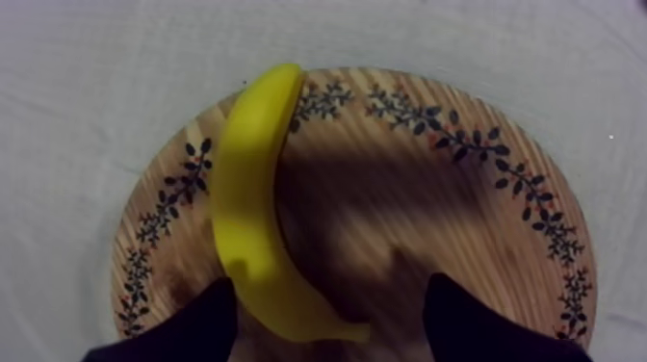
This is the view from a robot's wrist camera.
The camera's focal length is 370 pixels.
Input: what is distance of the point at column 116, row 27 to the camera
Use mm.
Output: ~220 millimetres.
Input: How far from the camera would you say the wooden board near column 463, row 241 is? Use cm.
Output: ~19.6 centimetres.
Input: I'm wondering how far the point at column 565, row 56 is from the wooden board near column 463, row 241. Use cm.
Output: ~13.2 centimetres.
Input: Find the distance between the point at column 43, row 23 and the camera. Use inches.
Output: ~9.1 inches.
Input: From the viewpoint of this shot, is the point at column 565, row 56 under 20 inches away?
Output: Yes.
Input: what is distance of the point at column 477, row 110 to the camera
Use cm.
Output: ~18.1 centimetres.
